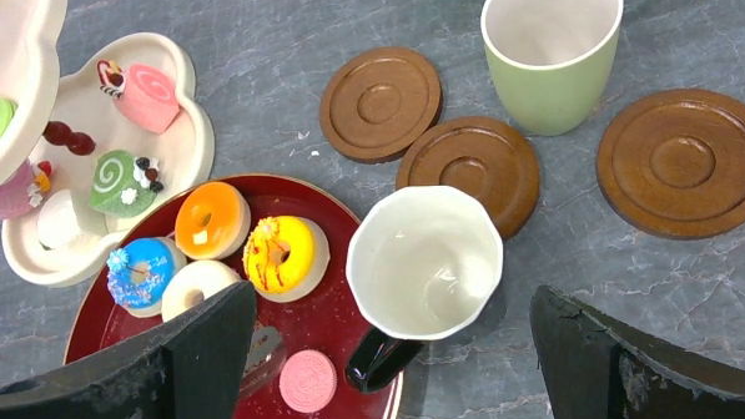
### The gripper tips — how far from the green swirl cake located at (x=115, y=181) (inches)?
Approximately 15.6in.

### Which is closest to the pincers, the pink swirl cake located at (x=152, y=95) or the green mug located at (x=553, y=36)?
The closer one is the green mug.

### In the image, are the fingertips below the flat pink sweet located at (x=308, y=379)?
No.

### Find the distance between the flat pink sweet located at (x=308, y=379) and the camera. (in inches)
About 14.2in.

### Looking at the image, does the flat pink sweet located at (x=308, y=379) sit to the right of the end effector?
No

